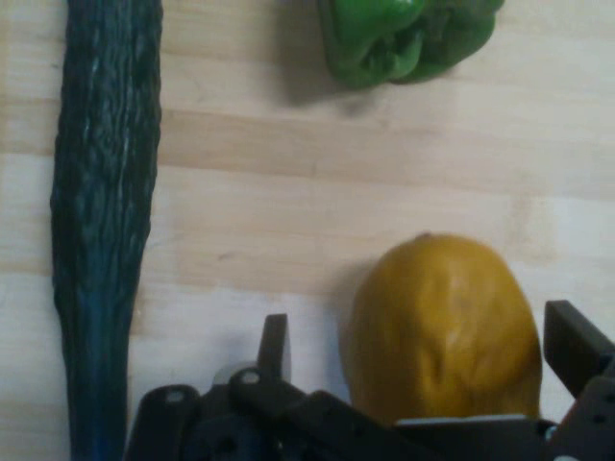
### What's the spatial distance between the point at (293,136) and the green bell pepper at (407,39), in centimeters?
5.9 cm

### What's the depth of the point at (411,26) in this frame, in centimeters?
21.2 cm

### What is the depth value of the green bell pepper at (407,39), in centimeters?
21.6 cm

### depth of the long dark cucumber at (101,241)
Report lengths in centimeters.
20.6 cm

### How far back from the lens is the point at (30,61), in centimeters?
24.0 cm

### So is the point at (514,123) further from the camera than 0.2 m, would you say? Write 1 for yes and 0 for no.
1

